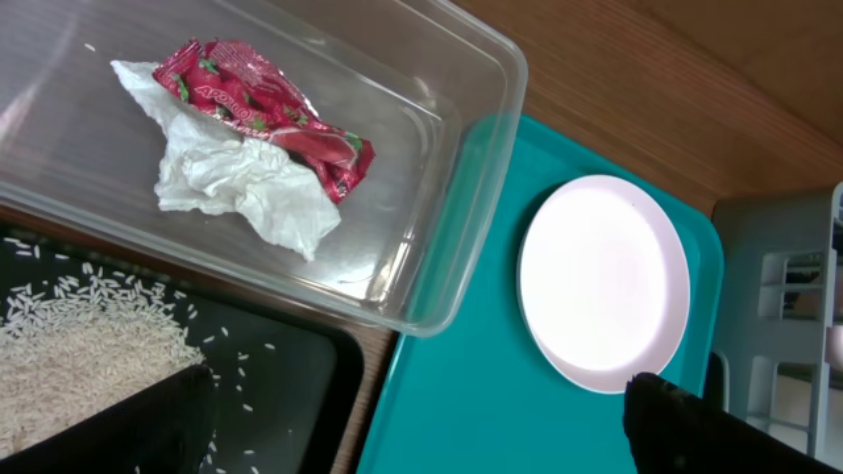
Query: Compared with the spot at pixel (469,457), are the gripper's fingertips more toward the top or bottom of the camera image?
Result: top
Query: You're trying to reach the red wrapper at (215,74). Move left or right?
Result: left
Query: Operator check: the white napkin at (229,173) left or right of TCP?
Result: left
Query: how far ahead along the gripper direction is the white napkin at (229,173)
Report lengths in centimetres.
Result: 17.7 centimetres
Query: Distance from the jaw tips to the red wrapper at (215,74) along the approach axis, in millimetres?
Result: 197 millimetres
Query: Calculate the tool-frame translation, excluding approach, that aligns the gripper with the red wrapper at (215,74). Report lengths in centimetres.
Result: left 12.2 centimetres, up 4.9 centimetres
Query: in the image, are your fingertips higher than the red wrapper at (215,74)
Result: no
